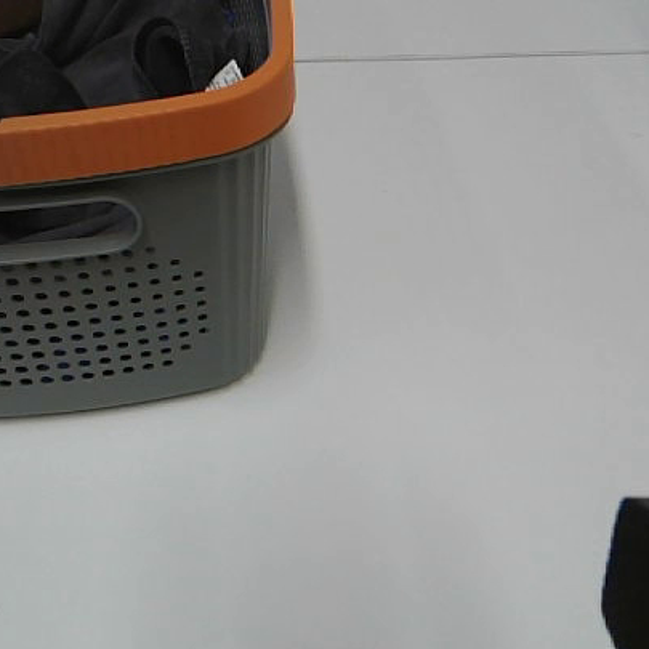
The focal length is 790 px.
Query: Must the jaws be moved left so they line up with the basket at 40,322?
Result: yep
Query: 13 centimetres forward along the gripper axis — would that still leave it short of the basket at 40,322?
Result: yep
